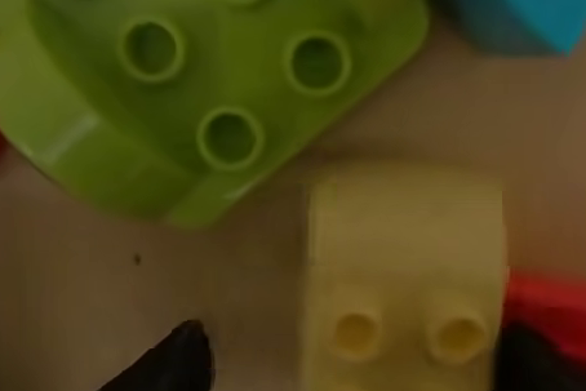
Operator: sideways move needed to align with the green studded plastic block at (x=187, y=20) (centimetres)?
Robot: 2.3 centimetres left
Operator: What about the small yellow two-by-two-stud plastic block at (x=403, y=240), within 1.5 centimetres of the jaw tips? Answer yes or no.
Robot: no
